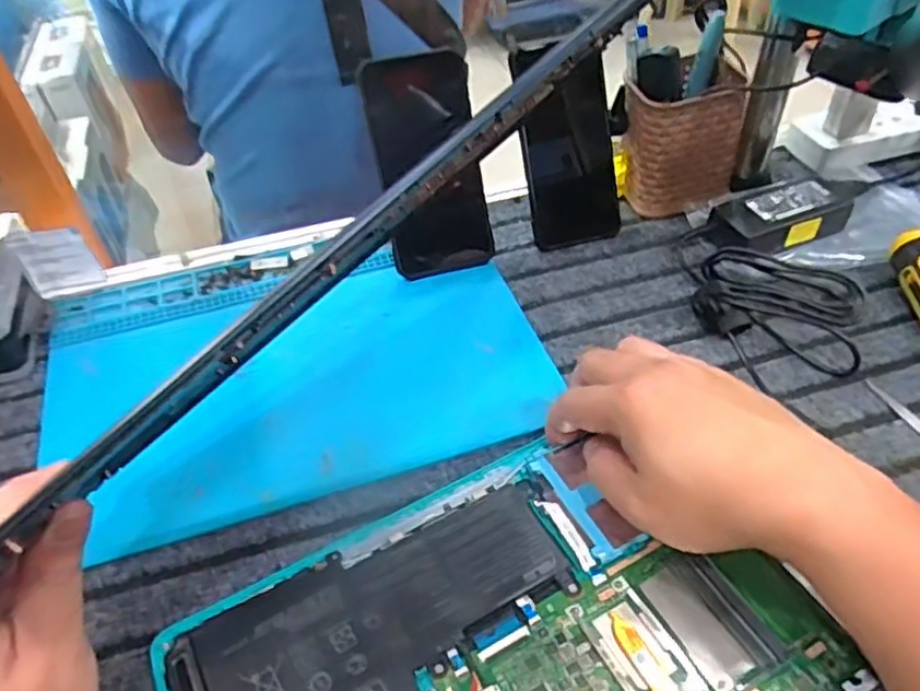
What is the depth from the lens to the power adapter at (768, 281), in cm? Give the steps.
Opposite edges: (766, 190), (766, 391)
True size across the line of sight ≈ 15.5 cm
Apparent size = 391 - 190 = 201 px
Focal length ≈ 700 px
Depth = focal length × true size / apparent size = 700 × 15.5 / 201 = 54.0 cm
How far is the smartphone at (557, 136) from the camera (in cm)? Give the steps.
Opposite edges: (544, 46), (572, 246)
True size across the line of sight ≈ 16.2 cm
Apparent size = √((572 - 544)² + (246 - 46)²) = 202 px
Depth = focal length × true size / apparent size = 700 × 16.2 / 202 = 56.1 cm
